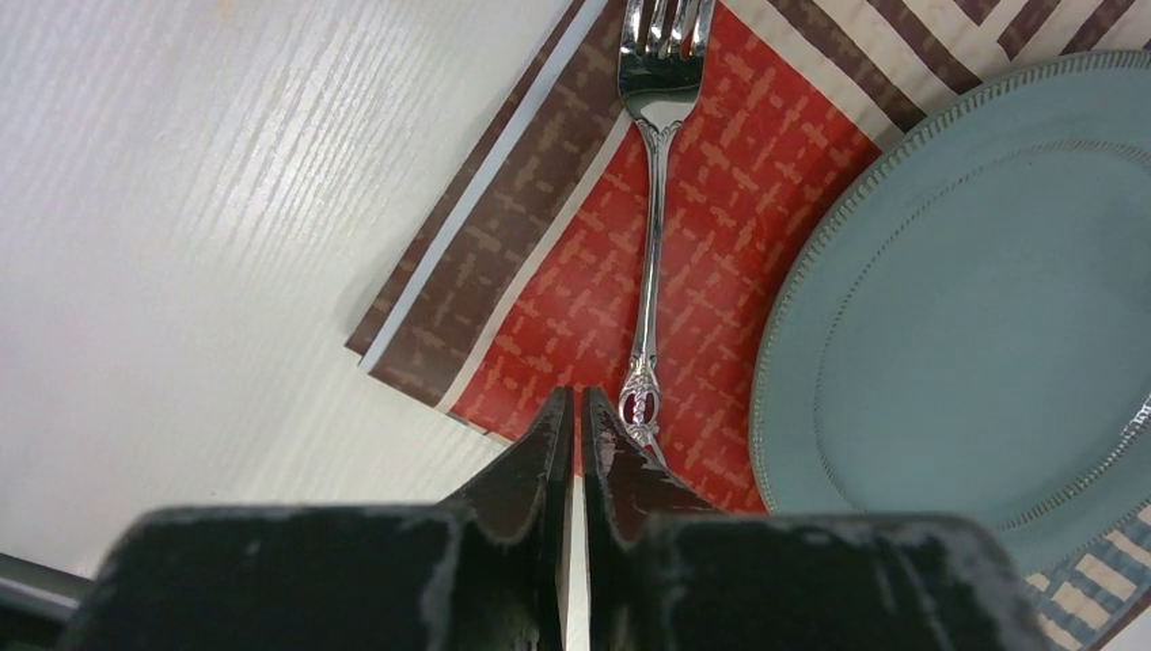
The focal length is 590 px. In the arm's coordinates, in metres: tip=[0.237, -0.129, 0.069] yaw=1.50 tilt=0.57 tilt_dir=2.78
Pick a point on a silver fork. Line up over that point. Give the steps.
Silver fork: at (661, 53)
Spot straight below the gripper: (548, 327)
Offset right in the picture ≈ 0.035 m
Offset up in the picture ≈ 0.086 m
Picture right, in the arm's axes = (cos(yaw), sin(yaw)) = (cos(1.50), sin(1.50)) = (0.071, 0.997)
Picture up, in the arm's axes = (-sin(yaw), cos(yaw)) = (-0.997, 0.071)
Move = offset right * picture right + offset up * picture up = 0.035 * (0.071, 0.997) + 0.086 * (-0.997, 0.071) = (-0.083, 0.041) m
New position = tip + move = (0.237, -0.129) + (-0.083, 0.041) = (0.154, -0.088) m
Length of the move = sqrt((-0.083)^2 + 0.041^2) = 0.093 m
Lined up to begin with (within 0.02 m)? 0.093 >= 0.02, so no
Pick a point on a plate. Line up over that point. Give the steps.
Plate: at (953, 366)
Spot straight below the gripper: (548, 327)
Offset right in the picture ≈ 0.158 m
Offset up in the picture ≈ -0.026 m
Picture right, in the arm's axes = (cos(yaw), sin(yaw)) = (cos(1.50), sin(1.50)) = (0.071, 0.997)
Picture up, in the arm's axes = (-sin(yaw), cos(yaw)) = (-0.997, 0.071)
Move = offset right * picture right + offset up * picture up = 0.158 * (0.071, 0.997) + (-0.026) * (-0.997, 0.071) = (0.037, 0.156) m
New position = tip + move = (0.237, -0.129) + (0.037, 0.156) = (0.274, 0.027) m
Length of the move = sqrt(0.037^2 + 0.156^2) = 0.160 m
Lined up to begin with (within 0.02 m)? 0.160 >= 0.02, so no
